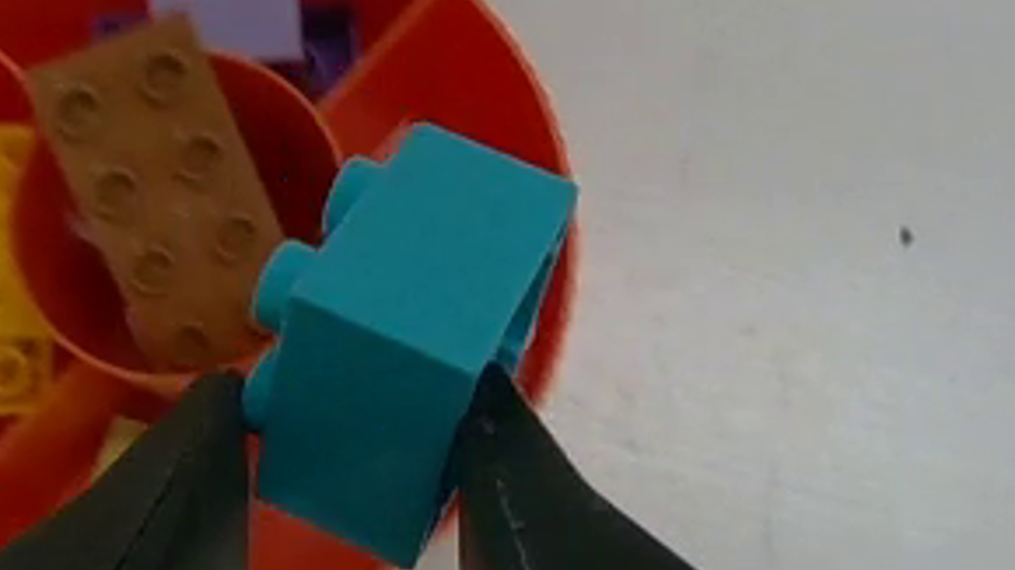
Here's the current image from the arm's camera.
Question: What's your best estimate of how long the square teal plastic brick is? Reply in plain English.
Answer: The length of the square teal plastic brick is about 4.3 centimeters.

